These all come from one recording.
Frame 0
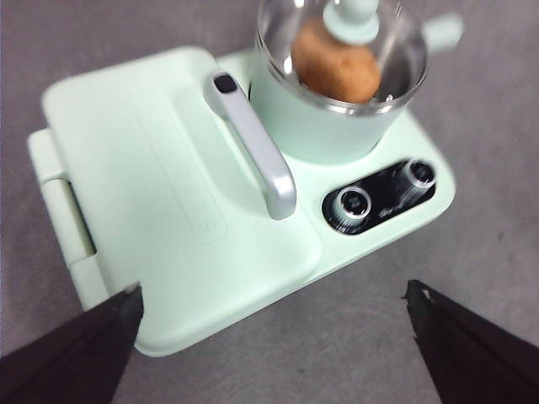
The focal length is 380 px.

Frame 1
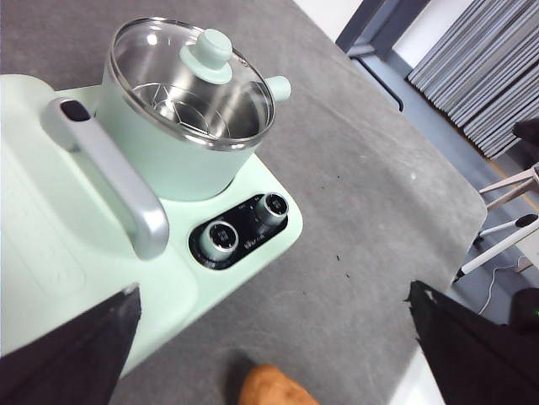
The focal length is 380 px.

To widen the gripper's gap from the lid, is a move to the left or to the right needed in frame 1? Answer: right
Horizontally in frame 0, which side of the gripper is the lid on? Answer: right
